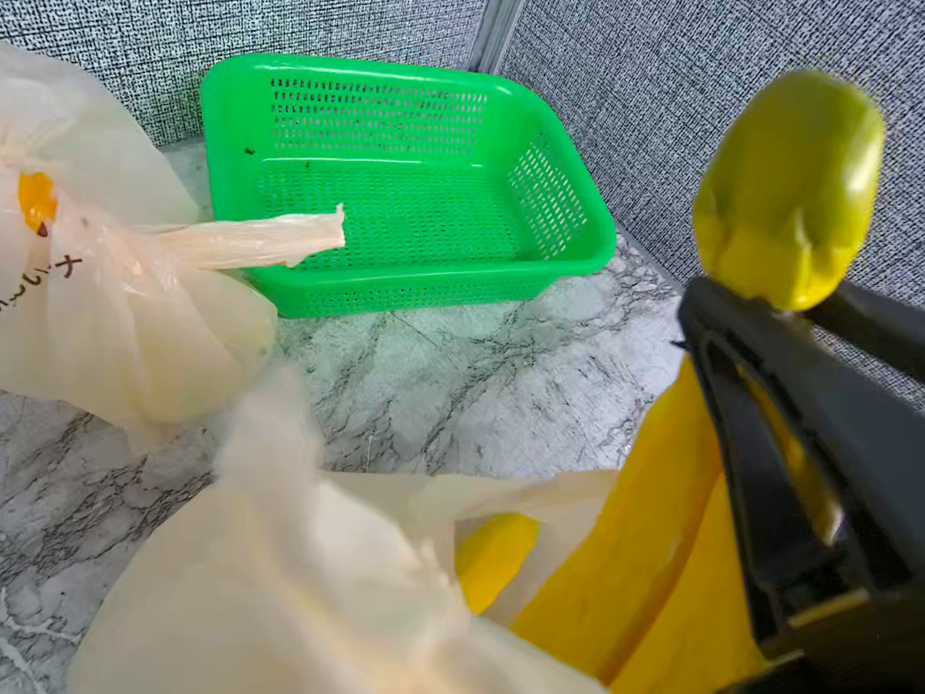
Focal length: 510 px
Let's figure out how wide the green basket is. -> Roughly 245mm.
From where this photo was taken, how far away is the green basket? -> Roughly 617mm.
